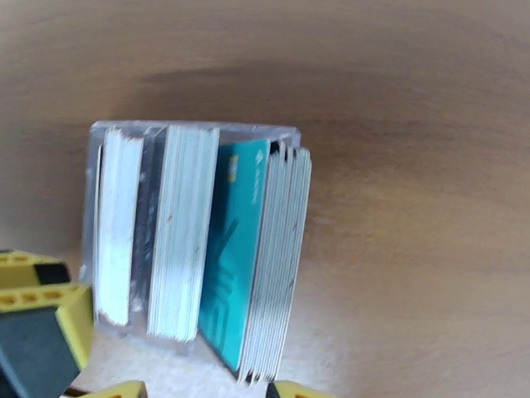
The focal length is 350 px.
[request] Need depth of the teal credit card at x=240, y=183 from the camera. In meters, please.
[reply] 0.130 meters.
[request] sideways offset the teal credit card vs gripper
In meters, please.
[reply] Right 0.005 meters.
[request] In the wrist cam view, is the teal credit card up or down from where the gripper points, and by how much (meters)?
[reply] Up 0.033 meters.
